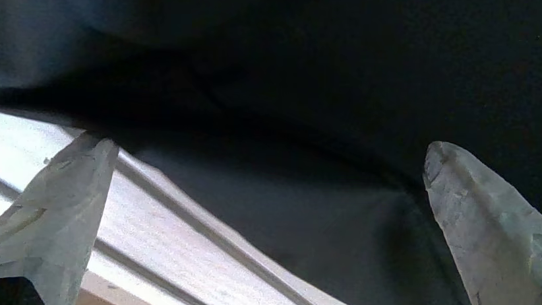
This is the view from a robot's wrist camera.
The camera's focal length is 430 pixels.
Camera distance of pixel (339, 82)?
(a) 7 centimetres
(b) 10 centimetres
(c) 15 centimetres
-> (c) 15 centimetres
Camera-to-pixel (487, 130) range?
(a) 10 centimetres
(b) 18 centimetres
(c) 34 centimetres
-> (b) 18 centimetres
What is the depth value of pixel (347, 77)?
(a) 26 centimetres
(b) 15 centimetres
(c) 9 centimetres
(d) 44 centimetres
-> (b) 15 centimetres
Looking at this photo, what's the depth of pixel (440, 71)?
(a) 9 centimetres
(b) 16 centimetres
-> (b) 16 centimetres
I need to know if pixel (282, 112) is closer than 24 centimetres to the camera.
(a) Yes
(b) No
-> (a) Yes
